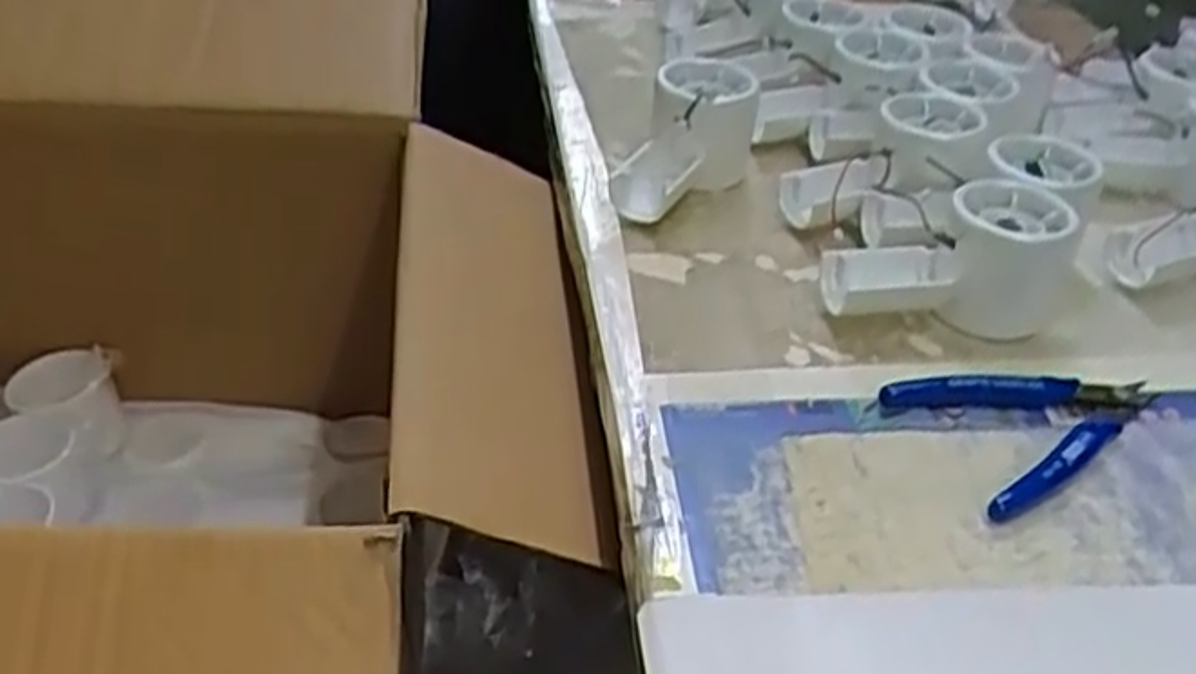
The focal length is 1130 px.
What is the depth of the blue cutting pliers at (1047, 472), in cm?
49.0
